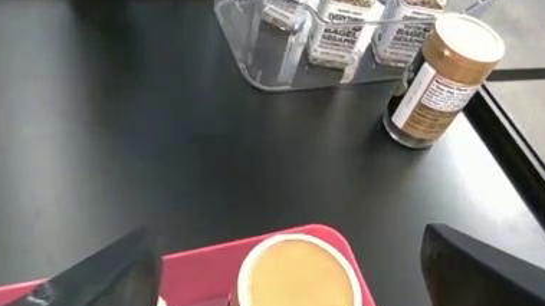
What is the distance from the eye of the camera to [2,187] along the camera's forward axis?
1.088 ft

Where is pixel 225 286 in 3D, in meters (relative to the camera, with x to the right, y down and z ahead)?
(-0.031, 0.087, 0.302)

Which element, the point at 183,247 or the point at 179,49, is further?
the point at 179,49

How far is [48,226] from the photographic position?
32.1 centimetres

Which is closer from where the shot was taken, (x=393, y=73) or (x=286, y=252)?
(x=286, y=252)

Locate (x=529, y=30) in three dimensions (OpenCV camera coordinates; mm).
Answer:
(1275, -605, 2365)

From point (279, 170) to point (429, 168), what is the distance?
0.143 metres

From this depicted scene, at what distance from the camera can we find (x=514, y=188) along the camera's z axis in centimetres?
44.2

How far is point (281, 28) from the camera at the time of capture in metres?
0.396

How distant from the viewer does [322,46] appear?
1.416 feet

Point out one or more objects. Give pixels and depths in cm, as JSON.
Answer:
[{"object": "orange-lid jar", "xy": [291, 300], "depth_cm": 20.9}]

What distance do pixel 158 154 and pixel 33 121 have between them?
0.104m

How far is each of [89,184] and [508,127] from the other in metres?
0.393

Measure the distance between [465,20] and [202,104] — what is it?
0.233 meters

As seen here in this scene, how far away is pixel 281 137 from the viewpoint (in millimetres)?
420

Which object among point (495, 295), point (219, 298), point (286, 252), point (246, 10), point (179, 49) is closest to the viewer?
point (495, 295)

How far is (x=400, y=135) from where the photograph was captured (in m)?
0.440

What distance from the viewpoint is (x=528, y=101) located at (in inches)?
78.75
